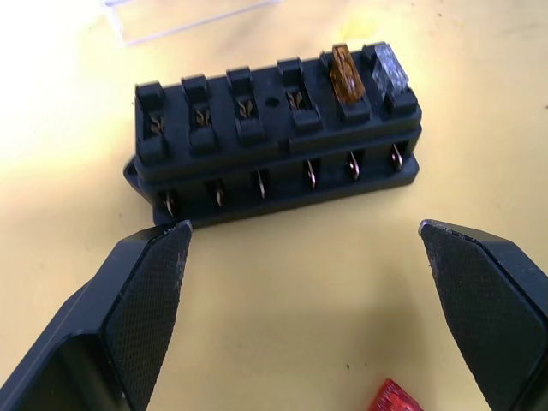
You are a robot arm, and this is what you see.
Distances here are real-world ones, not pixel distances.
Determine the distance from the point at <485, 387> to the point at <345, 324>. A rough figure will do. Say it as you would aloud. Five centimetres
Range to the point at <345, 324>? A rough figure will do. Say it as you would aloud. Eleven centimetres
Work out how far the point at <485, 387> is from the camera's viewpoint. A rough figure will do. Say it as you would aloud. Seven centimetres
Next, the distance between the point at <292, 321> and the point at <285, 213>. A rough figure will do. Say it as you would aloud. Four centimetres
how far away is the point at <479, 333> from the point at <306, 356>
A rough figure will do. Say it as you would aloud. Five centimetres
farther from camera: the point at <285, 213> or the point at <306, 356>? The point at <285, 213>
